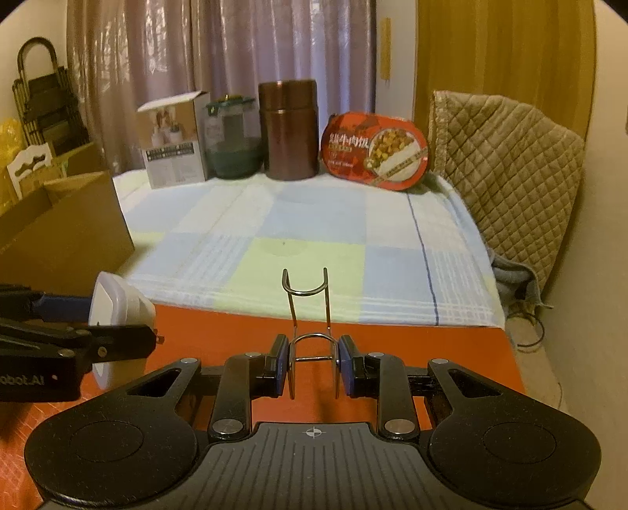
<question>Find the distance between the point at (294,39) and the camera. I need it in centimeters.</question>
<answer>about 103.1 cm</answer>
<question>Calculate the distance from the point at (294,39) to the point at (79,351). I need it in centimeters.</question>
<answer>about 143.8 cm</answer>
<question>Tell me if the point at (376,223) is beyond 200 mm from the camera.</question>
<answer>yes</answer>
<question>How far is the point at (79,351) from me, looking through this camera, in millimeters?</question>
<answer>about 93 mm</answer>
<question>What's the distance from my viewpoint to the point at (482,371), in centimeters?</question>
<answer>about 21.5 cm</answer>
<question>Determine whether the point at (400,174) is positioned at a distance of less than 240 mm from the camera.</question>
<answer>no</answer>
